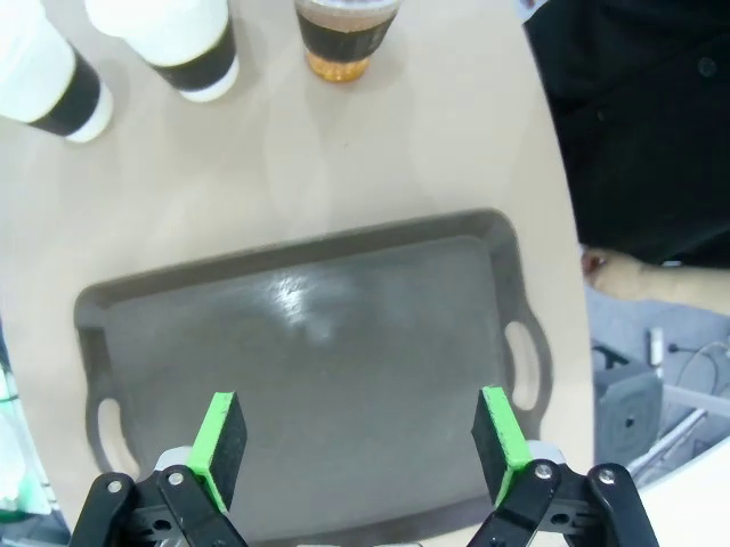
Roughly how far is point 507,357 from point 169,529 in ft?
1.082

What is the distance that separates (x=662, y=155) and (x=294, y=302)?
0.358 m

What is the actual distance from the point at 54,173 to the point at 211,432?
36.4cm

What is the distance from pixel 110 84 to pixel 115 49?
0.042m

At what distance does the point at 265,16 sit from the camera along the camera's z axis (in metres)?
0.329

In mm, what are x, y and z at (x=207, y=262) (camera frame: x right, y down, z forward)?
(-130, -17, 321)

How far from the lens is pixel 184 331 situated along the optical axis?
1.080ft

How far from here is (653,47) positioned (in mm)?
243

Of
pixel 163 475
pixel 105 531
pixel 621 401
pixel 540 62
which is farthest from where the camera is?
pixel 621 401

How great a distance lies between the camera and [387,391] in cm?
35.1

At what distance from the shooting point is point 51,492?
44.4 centimetres

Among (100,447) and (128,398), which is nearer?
(100,447)

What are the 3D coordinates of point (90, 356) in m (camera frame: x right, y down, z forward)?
(-0.241, 0.063, 0.302)

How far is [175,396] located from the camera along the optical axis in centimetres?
33.0

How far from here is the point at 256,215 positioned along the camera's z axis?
0.337 meters

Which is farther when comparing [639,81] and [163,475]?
[639,81]

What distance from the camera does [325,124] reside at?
0.340 metres

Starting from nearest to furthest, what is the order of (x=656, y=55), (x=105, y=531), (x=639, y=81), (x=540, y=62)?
(x=105, y=531) → (x=656, y=55) → (x=639, y=81) → (x=540, y=62)

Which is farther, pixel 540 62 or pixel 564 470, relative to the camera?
pixel 540 62

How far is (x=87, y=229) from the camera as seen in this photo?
320 millimetres

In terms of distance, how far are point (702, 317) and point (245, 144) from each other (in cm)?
202.2

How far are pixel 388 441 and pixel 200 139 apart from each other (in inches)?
12.45

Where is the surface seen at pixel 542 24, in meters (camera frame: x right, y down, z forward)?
(0.200, -0.295, 0.375)
